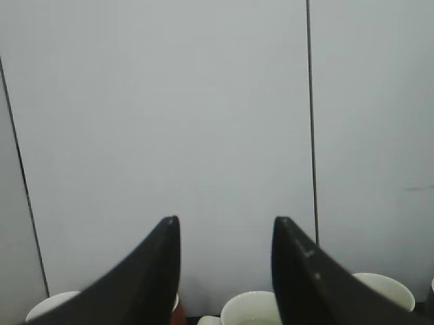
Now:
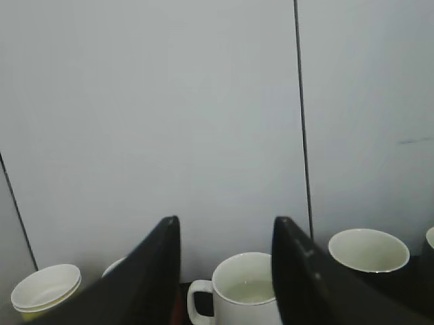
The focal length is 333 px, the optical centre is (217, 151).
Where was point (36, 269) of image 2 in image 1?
[48, 294]
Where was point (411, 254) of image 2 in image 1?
[417, 301]
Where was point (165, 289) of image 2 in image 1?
on the gripper
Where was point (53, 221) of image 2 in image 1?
[69, 248]
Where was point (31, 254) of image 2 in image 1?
[44, 279]
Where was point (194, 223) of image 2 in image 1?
[203, 258]
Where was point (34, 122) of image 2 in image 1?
[61, 154]
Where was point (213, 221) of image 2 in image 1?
[222, 257]
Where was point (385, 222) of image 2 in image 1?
[391, 267]
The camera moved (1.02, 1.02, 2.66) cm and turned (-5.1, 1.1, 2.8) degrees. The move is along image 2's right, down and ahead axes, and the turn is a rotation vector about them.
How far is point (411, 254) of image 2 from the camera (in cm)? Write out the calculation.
Match in image 1: (417, 301)
Lens distortion: small
Without the rotation = (417, 301) rotated by (5.1, -1.1, -2.8) degrees = (408, 256)
Shift in x = 408 - 411 = -3 px, too small to triangulate
Depth by eye ≈ 50.1 cm
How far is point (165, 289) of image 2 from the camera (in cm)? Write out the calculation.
Match in image 1: it moves with the camera, so can't triangulate
Depth by eye ≈ 9.7 cm
